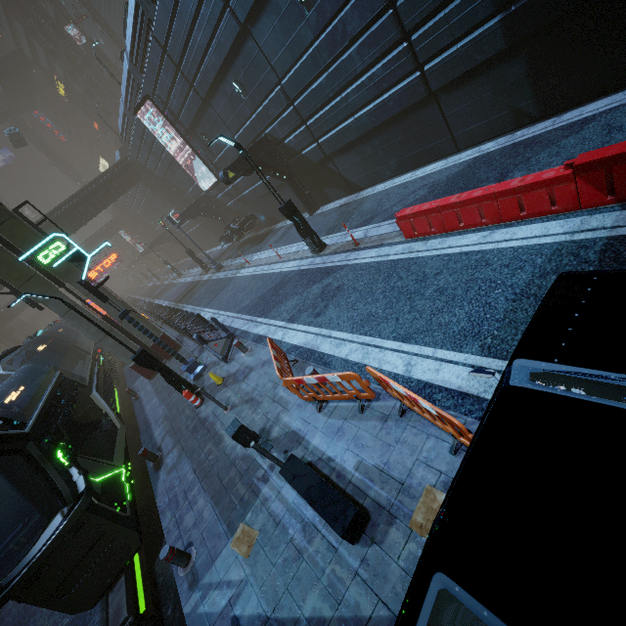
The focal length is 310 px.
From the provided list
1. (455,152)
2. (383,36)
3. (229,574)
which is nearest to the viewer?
(229,574)

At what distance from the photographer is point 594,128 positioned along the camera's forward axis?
299 inches

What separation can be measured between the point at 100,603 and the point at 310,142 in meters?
18.5

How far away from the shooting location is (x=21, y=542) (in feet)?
20.8

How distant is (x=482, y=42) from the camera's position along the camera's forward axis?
8773mm

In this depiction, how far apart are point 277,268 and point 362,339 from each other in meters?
9.25

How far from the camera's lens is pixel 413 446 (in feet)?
15.8

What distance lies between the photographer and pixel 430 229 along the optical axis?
865 cm

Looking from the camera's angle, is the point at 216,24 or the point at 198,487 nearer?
the point at 198,487

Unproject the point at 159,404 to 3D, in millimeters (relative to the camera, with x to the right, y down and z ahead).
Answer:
(-6213, 3712, 12703)

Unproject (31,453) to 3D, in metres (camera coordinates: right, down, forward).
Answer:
(-6.16, 3.08, 6.86)

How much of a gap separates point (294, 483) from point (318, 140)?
49.8ft

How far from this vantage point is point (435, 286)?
7.16 meters

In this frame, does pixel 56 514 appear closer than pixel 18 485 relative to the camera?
Yes

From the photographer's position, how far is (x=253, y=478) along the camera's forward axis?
21.2 feet

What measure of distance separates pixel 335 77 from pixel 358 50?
142 cm

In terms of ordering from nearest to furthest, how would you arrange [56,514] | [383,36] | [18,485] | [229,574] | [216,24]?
[229,574] < [56,514] < [18,485] < [383,36] < [216,24]

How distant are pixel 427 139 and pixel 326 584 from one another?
13622 mm

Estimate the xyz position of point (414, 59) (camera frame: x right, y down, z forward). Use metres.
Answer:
(3.28, -8.23, 10.15)

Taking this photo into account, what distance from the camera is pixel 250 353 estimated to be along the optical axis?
423 inches

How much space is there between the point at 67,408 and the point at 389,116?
15118 millimetres

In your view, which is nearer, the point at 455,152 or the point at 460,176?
the point at 460,176

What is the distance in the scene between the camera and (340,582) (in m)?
4.14
